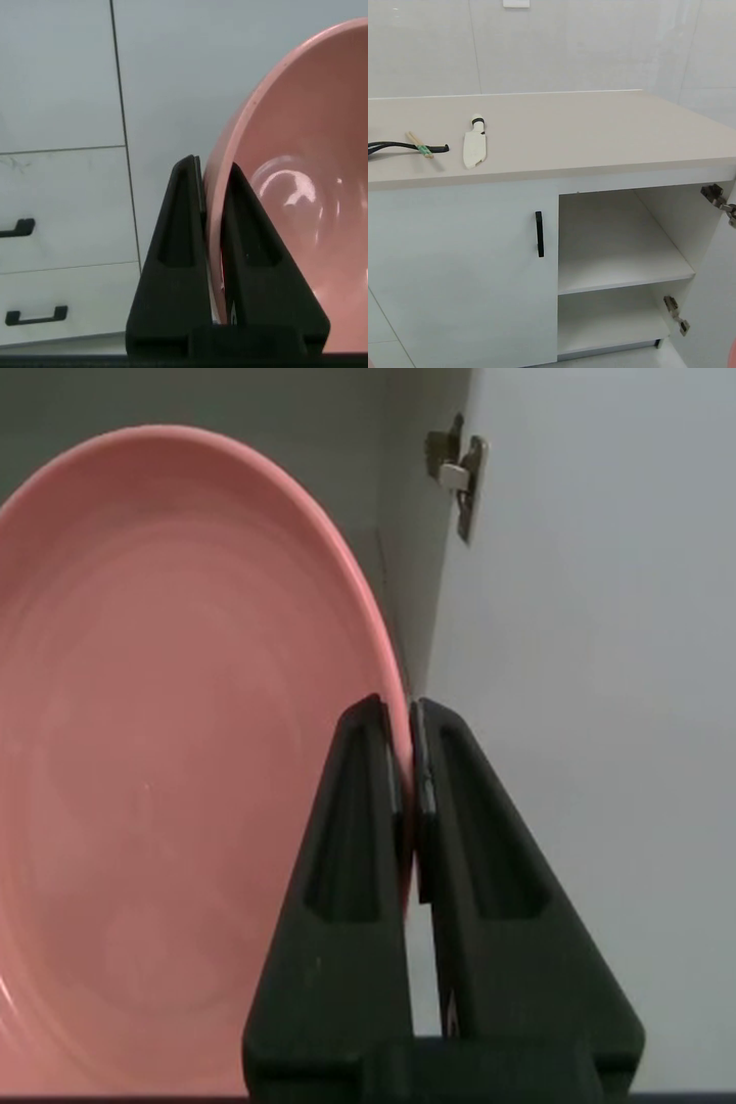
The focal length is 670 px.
Prompt: depth from camera for point (432, 833)
Use millimetres. Answer in a sentence.
Response: The distance from the camera to point (432, 833) is 101 millimeters.

Prompt: Point (569, 771) to the pink plate seen at (132, 757), how far, in millimetres? Answer in a sentence.
Response: The actual distance between point (569, 771) and the pink plate seen at (132, 757) is close to 220 millimeters.

Prompt: Which of these is closer to the viewer: the pink plate seen at (132, 757) or point (696, 463)? Answer in a sentence.
Response: For the pink plate seen at (132, 757) versus point (696, 463), closer to the camera is the pink plate seen at (132, 757).

Prompt: how about point (569, 771), is it farther than 200 millimeters from the camera
Response: yes

Prompt: What's the as-the-crow-flies distance from point (696, 463) to point (76, 419), in millimetres? Answer in a sentence.
Response: The straight-line distance between point (696, 463) and point (76, 419) is 799 millimeters.

